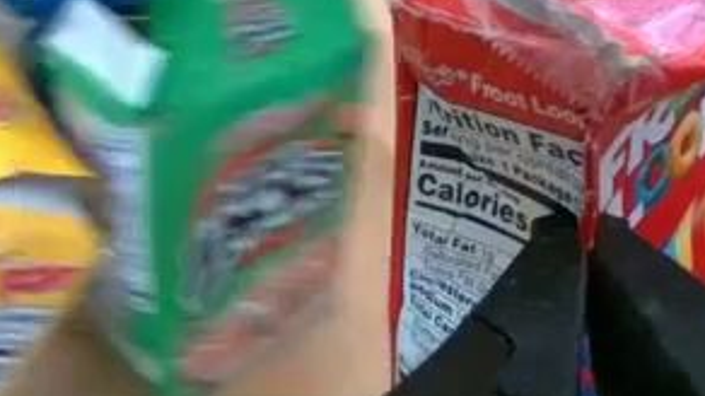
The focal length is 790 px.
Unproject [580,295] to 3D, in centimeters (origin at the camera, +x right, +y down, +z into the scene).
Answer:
(2.3, 1.0, 7.8)

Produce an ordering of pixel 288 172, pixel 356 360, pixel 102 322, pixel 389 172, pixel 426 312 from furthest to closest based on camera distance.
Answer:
pixel 389 172
pixel 356 360
pixel 102 322
pixel 288 172
pixel 426 312

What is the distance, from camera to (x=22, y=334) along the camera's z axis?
0.195 metres

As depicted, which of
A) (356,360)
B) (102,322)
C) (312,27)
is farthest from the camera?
(356,360)

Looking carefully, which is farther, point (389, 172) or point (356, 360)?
point (389, 172)

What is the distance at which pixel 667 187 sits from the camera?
114 millimetres

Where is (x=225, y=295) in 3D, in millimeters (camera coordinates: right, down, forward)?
(-36, 28, 249)

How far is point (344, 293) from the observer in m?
0.314

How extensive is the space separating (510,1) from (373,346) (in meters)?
0.211

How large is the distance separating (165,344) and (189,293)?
1.8cm

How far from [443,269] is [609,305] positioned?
1.81 inches

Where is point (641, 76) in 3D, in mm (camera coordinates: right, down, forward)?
(36, -15, 92)

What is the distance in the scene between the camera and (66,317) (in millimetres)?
291

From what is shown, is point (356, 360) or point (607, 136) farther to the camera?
point (356, 360)

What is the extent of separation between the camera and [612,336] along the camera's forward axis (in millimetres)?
83

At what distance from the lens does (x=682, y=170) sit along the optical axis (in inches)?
4.51

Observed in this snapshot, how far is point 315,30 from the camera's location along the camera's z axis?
211 mm

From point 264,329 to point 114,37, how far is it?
4.80 inches

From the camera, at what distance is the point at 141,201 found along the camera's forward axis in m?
0.202

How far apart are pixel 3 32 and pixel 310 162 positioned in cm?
8.6

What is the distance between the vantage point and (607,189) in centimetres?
10.1

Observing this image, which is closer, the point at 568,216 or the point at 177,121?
the point at 568,216

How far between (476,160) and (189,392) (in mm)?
180
